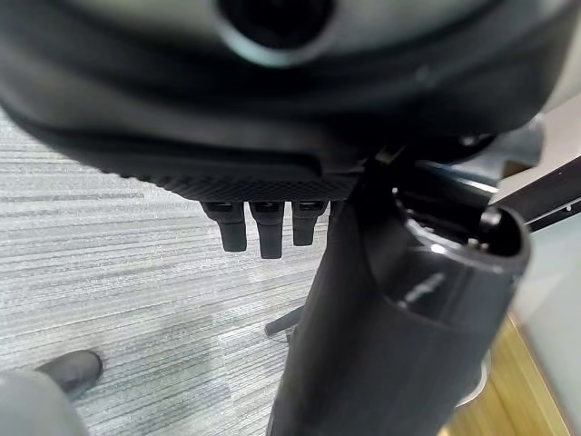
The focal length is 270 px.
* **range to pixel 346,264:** 6.7 cm.
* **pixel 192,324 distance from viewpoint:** 53.7 cm.
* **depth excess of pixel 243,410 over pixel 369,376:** 47.0 cm.
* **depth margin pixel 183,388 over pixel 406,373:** 44.0 cm.
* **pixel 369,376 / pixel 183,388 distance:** 55.9 cm.
